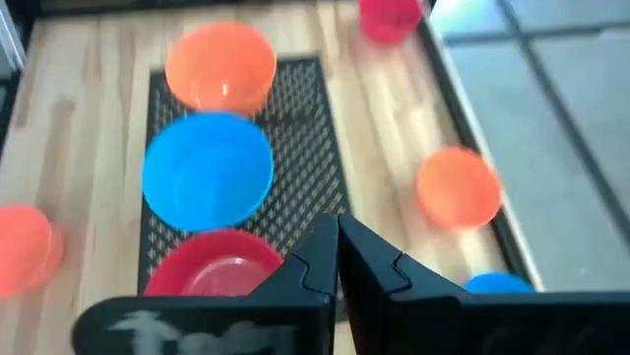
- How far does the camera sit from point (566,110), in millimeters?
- Depth: 1606 mm.
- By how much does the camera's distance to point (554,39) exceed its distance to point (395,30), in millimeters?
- About 1237 mm.
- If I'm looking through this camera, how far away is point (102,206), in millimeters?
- Close to 467 mm.
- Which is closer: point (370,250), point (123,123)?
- Closer: point (370,250)
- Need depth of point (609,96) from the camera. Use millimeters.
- Looks like 1655 mm.
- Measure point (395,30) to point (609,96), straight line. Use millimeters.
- It's about 1766 mm.
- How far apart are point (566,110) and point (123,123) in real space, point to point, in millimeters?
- Roughly 1937 mm in a straight line.
